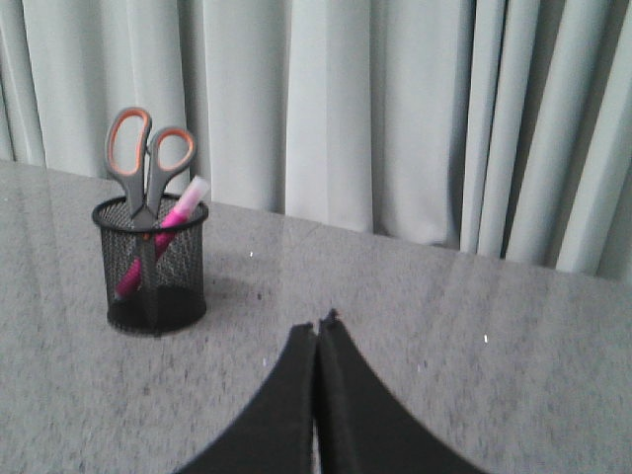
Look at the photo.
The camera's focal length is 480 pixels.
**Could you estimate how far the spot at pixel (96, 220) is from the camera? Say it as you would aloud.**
Thirty-eight centimetres.

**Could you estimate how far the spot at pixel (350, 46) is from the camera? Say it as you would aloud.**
Fifty-eight centimetres.

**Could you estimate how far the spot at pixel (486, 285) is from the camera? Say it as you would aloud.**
Fifty-three centimetres.

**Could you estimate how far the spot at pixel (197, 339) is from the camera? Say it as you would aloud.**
Forty centimetres.

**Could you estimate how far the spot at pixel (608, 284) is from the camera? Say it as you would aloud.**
Fifty-five centimetres.

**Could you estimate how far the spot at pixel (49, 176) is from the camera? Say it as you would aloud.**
Seventy-seven centimetres.

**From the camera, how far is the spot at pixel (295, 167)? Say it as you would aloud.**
Sixty-seven centimetres.

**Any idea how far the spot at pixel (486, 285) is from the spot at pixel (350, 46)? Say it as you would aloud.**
Thirty-two centimetres.

